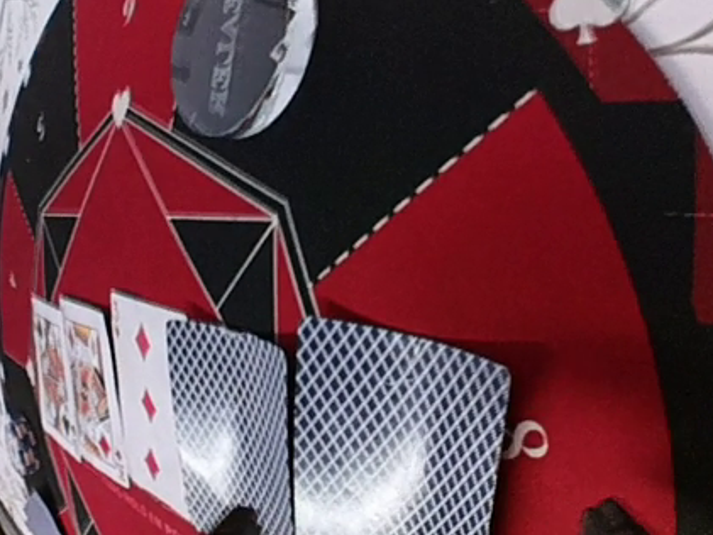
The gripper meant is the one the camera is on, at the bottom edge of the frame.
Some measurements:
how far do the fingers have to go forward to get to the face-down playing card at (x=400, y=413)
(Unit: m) 0.042 m
